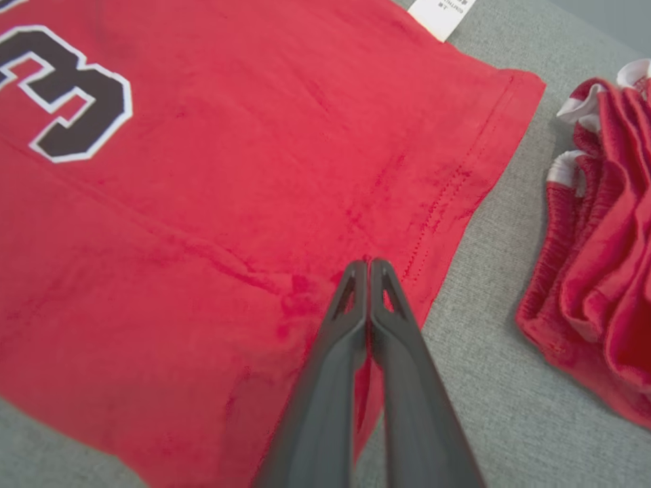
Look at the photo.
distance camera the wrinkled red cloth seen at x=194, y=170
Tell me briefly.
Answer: 13.9 centimeters, roughly.
